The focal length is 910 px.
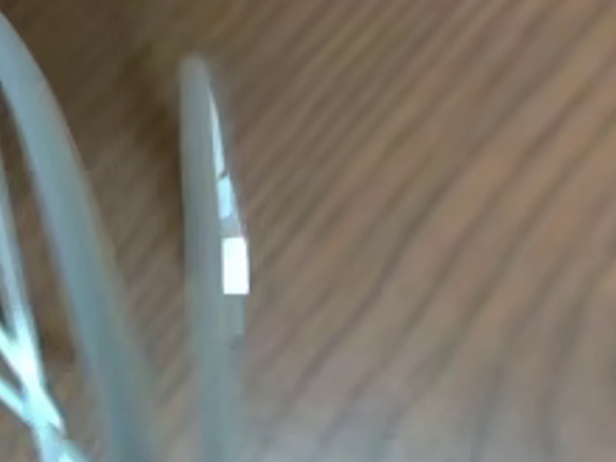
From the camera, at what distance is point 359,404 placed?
0.588 ft

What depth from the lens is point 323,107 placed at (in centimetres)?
17.7

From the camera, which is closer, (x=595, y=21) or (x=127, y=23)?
(x=127, y=23)

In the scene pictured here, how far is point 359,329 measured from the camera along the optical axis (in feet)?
0.59

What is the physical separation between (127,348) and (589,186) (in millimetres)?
97

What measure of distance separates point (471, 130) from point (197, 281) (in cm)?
6.1

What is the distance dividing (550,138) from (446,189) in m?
0.02

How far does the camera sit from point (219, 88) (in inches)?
6.81

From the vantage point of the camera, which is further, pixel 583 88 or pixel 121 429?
pixel 583 88

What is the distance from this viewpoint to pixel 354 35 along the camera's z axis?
0.586ft

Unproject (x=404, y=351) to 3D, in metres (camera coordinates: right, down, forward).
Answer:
(0.019, 0.024, 0.181)

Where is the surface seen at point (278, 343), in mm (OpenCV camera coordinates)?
(-6, 22, 175)

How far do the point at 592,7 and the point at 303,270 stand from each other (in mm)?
76

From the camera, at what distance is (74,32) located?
0.17 m

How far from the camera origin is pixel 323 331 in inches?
6.98

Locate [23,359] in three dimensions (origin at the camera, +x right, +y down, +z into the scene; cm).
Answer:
(-5.3, 2.4, 16.4)

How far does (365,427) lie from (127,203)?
64 mm

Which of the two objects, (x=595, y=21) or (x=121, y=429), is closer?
(x=121, y=429)

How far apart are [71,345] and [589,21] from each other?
11.9 cm

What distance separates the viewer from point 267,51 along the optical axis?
0.17 m

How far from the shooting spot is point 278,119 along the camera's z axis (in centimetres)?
17.5
